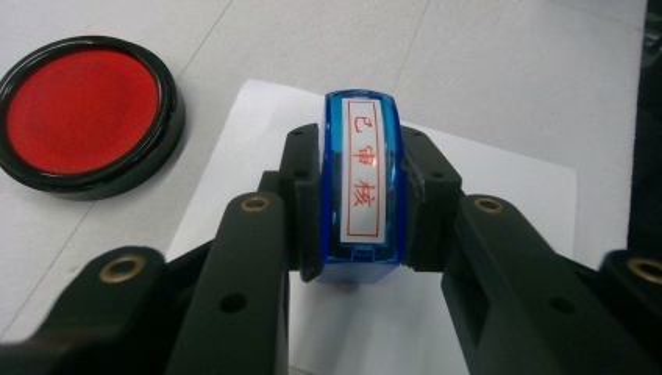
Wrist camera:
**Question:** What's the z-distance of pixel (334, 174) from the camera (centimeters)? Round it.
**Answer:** 9 cm

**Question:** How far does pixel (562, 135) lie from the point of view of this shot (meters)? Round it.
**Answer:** 0.15 m

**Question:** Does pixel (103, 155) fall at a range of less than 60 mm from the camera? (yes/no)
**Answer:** No

